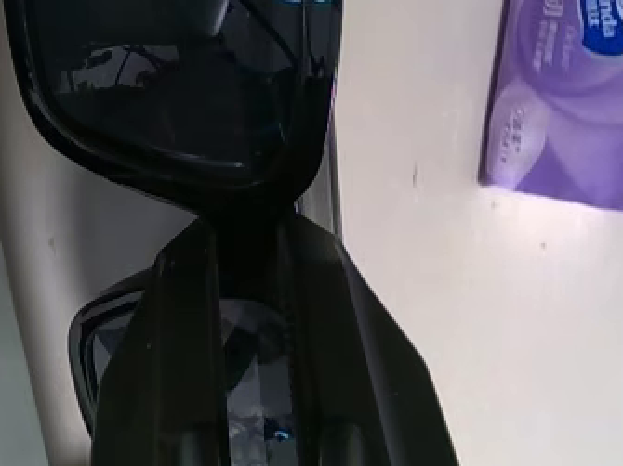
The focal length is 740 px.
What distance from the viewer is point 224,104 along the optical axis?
0.368 feet

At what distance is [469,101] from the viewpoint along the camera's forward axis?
260mm

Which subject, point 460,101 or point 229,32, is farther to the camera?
point 460,101

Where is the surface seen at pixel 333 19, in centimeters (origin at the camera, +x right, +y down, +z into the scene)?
(0.3, -3.1, 10.7)

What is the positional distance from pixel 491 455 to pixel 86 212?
0.704 feet

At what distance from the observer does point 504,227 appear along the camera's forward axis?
0.288 m

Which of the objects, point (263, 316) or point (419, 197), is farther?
point (419, 197)

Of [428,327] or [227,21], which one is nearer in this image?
[227,21]

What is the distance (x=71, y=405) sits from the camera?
0.177 metres

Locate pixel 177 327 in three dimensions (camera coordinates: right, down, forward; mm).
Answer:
(-18, 13, 96)

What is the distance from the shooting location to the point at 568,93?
240mm

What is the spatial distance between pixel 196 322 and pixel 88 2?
0.172ft

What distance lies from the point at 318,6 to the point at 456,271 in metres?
0.181

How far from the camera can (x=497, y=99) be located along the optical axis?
0.851 ft

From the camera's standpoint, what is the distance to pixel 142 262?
0.183 metres

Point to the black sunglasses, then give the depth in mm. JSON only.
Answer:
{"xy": [170, 19], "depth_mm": 109}

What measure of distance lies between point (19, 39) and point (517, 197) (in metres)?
0.218

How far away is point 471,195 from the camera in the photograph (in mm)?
271
